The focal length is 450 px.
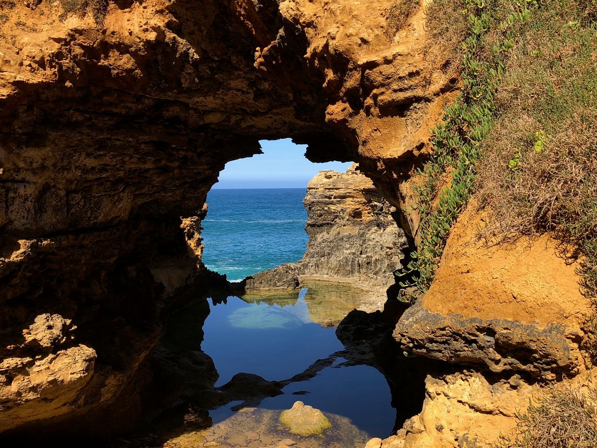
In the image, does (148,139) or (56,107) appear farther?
(148,139)

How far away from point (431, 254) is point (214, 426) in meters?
8.04

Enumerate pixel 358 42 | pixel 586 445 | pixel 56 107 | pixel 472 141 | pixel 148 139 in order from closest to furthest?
1. pixel 586 445
2. pixel 472 141
3. pixel 358 42
4. pixel 56 107
5. pixel 148 139

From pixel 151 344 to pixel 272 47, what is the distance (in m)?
7.63

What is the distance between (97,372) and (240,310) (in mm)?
15482

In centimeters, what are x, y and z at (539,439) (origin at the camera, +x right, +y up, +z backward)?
(223, -199, -399)

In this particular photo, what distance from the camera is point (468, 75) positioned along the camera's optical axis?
622cm

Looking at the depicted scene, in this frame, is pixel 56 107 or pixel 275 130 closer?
pixel 56 107

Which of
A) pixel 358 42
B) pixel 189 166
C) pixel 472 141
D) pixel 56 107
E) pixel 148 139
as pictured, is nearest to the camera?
pixel 472 141

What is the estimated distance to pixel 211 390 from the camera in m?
13.6

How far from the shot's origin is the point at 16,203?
330 inches

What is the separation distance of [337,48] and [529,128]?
10.7 feet

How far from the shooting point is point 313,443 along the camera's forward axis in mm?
10311

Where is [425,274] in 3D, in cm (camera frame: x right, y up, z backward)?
(172, -68, -598)

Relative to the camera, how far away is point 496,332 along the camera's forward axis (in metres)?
4.55

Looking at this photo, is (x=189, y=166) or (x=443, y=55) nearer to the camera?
(x=443, y=55)

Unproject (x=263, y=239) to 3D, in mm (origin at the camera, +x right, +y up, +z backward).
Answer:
(-5659, -2601, -73723)

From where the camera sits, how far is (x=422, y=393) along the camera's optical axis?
9.90 meters

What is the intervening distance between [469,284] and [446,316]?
450 millimetres

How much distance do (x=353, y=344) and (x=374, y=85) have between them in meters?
12.7

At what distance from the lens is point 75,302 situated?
10166 millimetres

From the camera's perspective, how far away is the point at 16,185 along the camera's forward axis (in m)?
8.32

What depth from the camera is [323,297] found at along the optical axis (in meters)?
26.1
